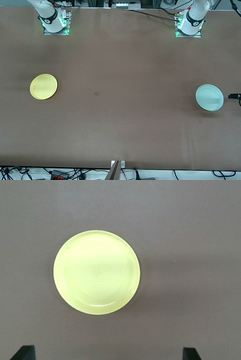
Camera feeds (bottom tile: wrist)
1. 400mm wide hole, the yellow plate at x=97, y=271 pass or not
Write 1 for yes and 0 for no.
1
2. How far into the scene is the yellow plate at x=97, y=271, counting from the camera? Use millimetres.
approximately 549mm
